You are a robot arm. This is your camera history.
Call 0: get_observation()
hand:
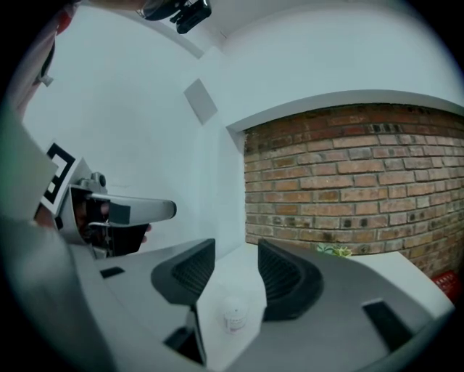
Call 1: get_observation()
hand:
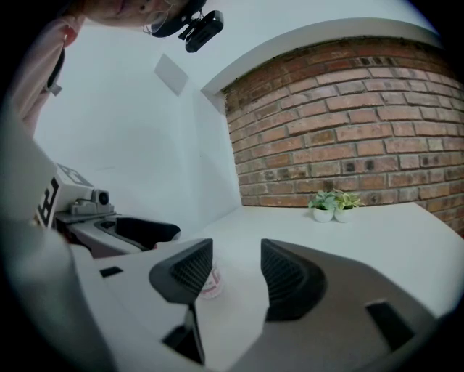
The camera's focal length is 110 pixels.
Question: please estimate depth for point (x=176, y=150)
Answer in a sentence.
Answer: The range from the camera to point (x=176, y=150) is 20.3 inches.

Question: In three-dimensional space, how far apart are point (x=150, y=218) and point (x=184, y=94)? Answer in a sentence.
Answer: Point (x=184, y=94) lies at a distance from point (x=150, y=218) of about 25.4 inches.

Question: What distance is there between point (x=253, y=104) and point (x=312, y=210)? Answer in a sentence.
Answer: Measured point to point, point (x=253, y=104) and point (x=312, y=210) are 21.3 inches apart.

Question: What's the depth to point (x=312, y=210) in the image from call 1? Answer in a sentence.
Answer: In camera coordinates, point (x=312, y=210) in the image from call 1 has a depth of 14.3 inches.

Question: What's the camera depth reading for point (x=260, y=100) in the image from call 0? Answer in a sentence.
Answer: From the lens, point (x=260, y=100) in the image from call 0 is about 17.6 inches away.

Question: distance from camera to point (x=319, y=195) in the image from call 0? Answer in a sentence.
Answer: The depth of point (x=319, y=195) in the image from call 0 is 16.1 inches.

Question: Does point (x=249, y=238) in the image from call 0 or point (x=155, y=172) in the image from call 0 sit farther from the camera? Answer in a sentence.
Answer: Between point (x=249, y=238) in the image from call 0 and point (x=155, y=172) in the image from call 0, the object deeper in the scene is point (x=249, y=238) in the image from call 0.

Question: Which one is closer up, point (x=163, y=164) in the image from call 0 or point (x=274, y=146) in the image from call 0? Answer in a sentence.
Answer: Point (x=163, y=164) in the image from call 0 and point (x=274, y=146) in the image from call 0 differ in depth, and the closer of them is point (x=163, y=164) in the image from call 0.

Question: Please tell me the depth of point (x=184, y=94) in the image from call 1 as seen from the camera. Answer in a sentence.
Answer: The range from the camera to point (x=184, y=94) in the image from call 1 is 18.3 inches.

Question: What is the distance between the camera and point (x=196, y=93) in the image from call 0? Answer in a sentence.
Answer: Point (x=196, y=93) in the image from call 0 sits 19.4 inches from the camera.

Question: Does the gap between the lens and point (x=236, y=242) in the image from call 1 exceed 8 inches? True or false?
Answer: true

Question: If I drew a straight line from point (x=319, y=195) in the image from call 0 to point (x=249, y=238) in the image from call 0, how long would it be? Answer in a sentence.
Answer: Going straight from point (x=319, y=195) in the image from call 0 to point (x=249, y=238) in the image from call 0 covers 16.7 inches.

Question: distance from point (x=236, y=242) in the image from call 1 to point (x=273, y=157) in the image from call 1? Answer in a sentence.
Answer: Point (x=236, y=242) in the image from call 1 and point (x=273, y=157) in the image from call 1 sit about 14.3 inches from each other.

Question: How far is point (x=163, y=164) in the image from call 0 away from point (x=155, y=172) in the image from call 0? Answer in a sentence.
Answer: The distance from point (x=163, y=164) in the image from call 0 to point (x=155, y=172) in the image from call 0 is 2.2 inches.

